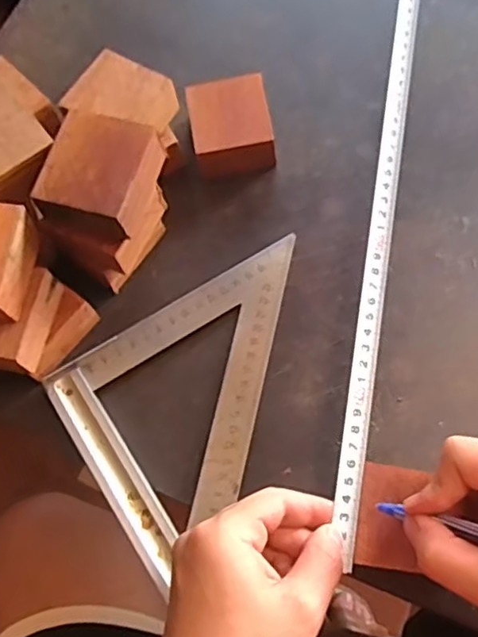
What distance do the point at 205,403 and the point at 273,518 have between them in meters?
0.106

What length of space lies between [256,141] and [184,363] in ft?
0.526

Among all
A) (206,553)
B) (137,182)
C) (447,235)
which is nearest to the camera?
(206,553)

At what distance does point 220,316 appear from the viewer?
423mm

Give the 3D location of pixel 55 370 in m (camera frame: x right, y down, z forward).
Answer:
(-0.118, 0.035, 0.415)

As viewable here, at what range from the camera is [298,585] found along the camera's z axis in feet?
0.938

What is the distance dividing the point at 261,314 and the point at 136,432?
11.2cm

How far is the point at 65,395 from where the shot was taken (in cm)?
39.9

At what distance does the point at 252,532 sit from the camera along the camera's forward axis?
299mm

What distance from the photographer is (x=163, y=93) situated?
0.434 m

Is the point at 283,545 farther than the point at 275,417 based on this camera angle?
No

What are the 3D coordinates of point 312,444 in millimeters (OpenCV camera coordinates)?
(46, 80, 383)

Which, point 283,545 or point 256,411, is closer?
point 283,545

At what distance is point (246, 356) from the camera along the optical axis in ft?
1.335

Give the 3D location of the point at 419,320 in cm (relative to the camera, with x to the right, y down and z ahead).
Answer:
(12.0, 0.2, 40.8)

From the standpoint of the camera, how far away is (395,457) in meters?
0.371

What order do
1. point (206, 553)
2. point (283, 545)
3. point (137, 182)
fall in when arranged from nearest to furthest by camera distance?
point (206, 553) < point (283, 545) < point (137, 182)

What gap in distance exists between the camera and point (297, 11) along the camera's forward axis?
52.3cm

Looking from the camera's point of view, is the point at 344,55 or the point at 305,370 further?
the point at 344,55

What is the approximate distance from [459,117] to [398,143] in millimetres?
86

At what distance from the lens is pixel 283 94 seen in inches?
19.37

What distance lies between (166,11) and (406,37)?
0.674ft

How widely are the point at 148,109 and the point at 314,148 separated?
12.0cm
